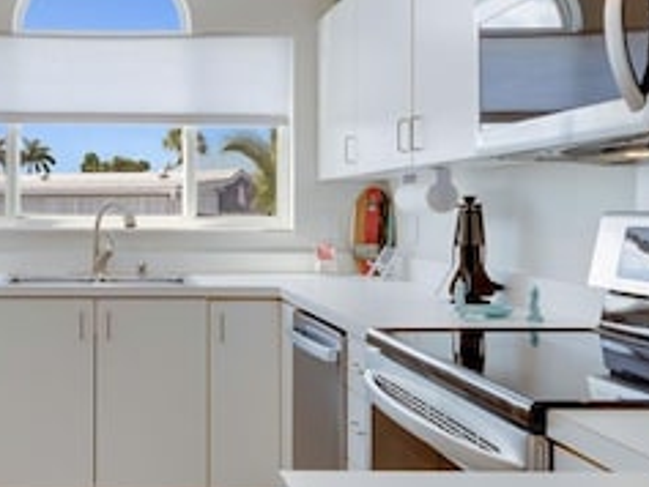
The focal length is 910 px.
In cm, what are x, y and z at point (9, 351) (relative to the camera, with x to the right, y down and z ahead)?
(-118, 41, 327)

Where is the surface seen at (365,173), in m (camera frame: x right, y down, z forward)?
(0.13, -0.26, 3.47)

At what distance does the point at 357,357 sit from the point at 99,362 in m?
1.26

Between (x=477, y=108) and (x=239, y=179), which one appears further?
(x=239, y=179)

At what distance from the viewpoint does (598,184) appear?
2.61 m

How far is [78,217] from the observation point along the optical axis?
13.2 feet

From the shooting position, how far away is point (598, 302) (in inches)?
99.8

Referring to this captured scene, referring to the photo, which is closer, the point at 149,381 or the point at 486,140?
the point at 486,140

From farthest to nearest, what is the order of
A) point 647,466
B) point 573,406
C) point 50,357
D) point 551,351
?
point 50,357, point 551,351, point 573,406, point 647,466

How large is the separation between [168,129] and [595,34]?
2660mm

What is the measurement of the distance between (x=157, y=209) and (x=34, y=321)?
40.1 inches

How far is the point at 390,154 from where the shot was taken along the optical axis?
3109mm

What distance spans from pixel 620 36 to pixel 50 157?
2935 millimetres

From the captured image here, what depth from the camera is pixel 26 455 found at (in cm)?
328

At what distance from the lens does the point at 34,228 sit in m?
3.92

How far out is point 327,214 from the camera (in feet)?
14.0

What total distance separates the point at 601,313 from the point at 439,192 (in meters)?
1.22

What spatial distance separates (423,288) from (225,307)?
0.73 metres

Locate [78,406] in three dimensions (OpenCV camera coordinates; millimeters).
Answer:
(-930, 620, 3341)

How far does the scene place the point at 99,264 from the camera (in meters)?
3.87

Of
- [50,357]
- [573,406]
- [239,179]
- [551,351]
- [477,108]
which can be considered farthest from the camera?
[239,179]

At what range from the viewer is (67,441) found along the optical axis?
131 inches

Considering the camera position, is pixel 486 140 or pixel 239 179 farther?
pixel 239 179
